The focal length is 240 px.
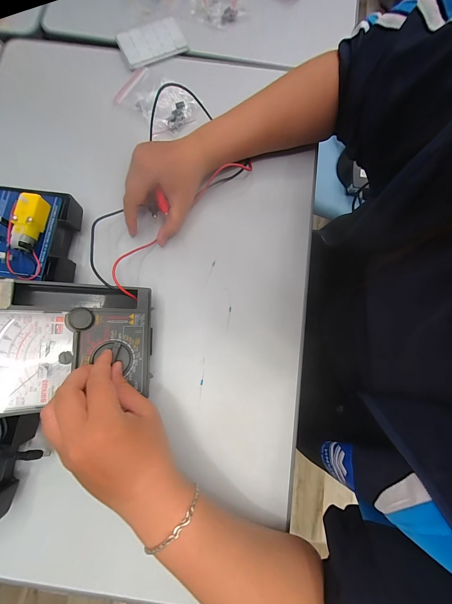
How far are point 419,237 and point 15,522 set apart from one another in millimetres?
524

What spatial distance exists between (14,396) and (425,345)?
36.3 cm

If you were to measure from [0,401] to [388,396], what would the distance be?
1.150 ft

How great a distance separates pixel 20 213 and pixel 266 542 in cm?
41.1

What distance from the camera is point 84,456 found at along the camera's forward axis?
168 millimetres

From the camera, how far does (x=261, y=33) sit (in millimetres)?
365

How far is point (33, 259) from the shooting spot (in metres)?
0.27

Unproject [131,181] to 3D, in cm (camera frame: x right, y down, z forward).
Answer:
(-10.7, -13.7, 26.7)

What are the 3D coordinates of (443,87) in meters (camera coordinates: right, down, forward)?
(0.166, -0.163, 0.180)

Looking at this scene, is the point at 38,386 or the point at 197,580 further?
the point at 38,386

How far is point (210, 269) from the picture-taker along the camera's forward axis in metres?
0.31

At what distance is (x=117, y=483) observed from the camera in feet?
0.58

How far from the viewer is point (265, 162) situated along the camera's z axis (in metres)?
0.33

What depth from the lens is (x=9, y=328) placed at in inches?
8.47

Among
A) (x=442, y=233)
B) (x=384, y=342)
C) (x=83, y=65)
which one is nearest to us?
(x=442, y=233)

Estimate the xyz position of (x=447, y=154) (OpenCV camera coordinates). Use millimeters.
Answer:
(152, -101, 162)

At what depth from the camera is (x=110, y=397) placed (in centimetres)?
19.0

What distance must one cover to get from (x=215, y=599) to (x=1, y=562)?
25.2 cm

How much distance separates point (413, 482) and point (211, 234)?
1.001ft

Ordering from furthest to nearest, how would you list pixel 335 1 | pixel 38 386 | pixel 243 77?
pixel 335 1, pixel 243 77, pixel 38 386

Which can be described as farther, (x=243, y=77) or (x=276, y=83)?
(x=243, y=77)

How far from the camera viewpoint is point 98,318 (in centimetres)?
24.3

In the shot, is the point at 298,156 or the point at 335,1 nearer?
the point at 298,156
